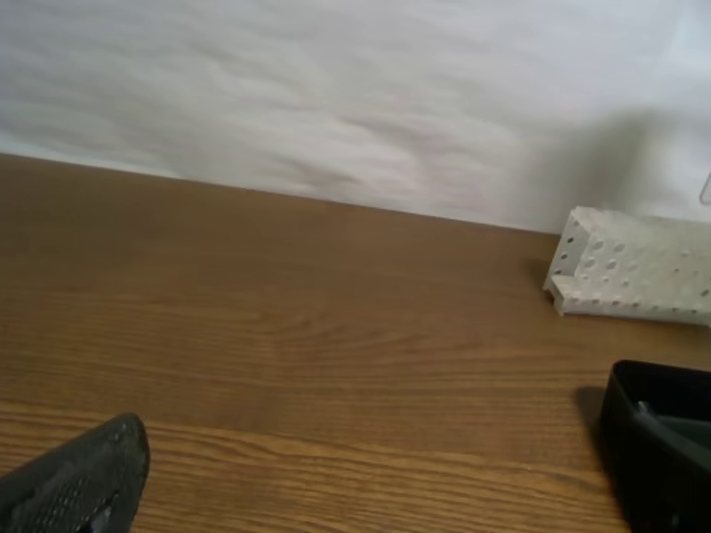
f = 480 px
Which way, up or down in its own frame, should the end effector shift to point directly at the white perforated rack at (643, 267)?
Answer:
down
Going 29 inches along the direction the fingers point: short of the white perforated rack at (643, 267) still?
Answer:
no
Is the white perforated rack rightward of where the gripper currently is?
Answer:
yes
